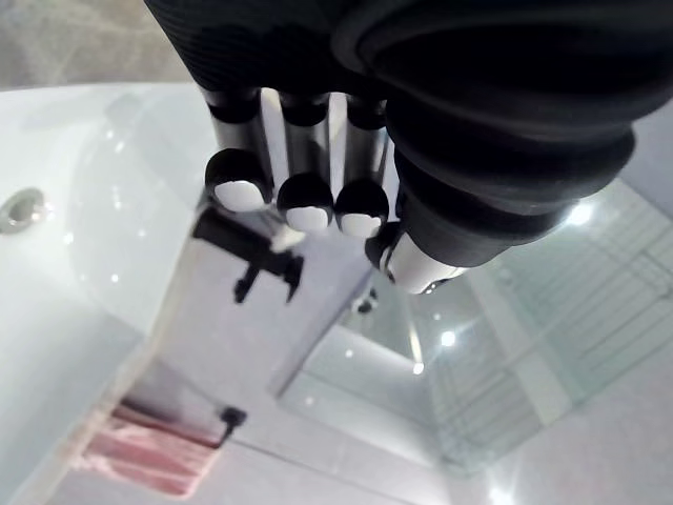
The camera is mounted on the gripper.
| depth reading for the surface at (212, 320) (centimeters) | 63.6 |
| estimated 3D distance, the surface at (212, 320) to the surface at (330, 481) (centimeters) | 59.9 |
| range to the surface at (330, 481) (centimeters) | 88.4 |
